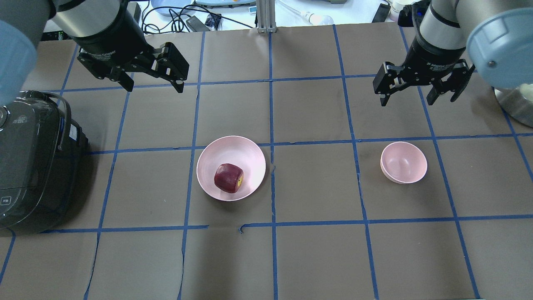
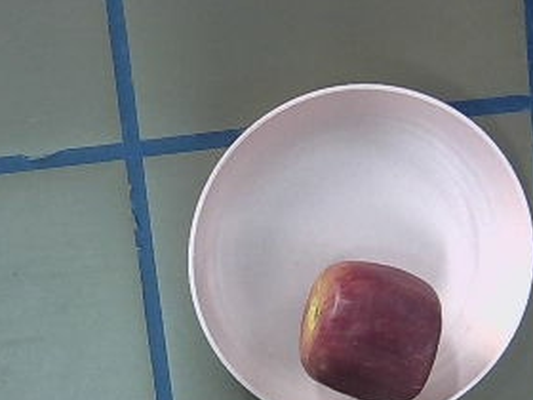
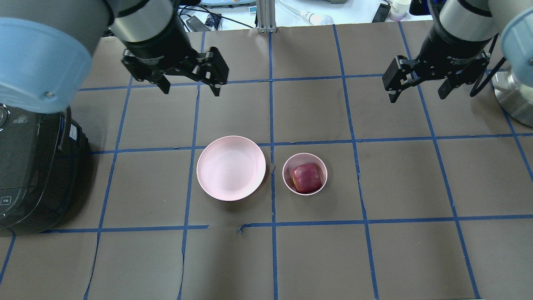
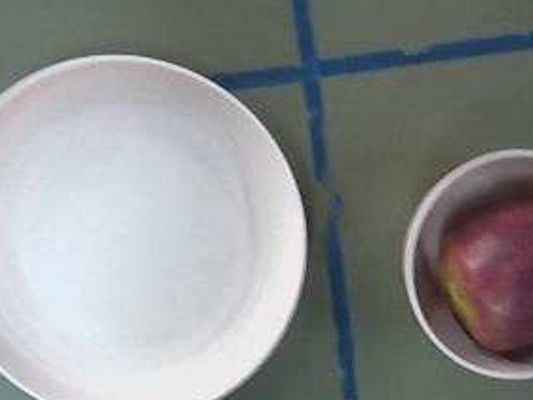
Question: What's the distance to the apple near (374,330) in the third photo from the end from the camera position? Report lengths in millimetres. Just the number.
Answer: 452

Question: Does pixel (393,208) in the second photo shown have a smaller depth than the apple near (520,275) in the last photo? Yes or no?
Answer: No

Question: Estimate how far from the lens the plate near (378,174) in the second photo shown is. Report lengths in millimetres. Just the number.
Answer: 519

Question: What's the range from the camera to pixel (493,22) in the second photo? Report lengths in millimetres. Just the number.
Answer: 524

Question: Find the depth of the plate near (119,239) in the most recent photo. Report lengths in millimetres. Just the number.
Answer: 497

